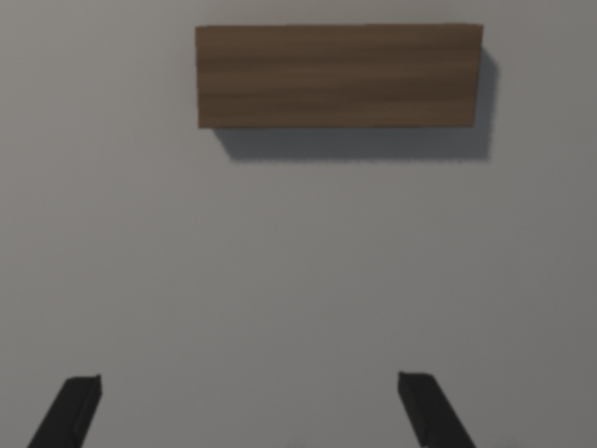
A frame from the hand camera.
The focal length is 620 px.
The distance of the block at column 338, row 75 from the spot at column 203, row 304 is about 102 mm.
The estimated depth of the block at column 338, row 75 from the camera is 192 mm.
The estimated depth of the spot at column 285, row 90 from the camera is 192 mm.
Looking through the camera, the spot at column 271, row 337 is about 244 mm away.
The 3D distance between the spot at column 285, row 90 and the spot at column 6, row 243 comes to 121 mm.
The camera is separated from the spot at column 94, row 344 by 242 mm.
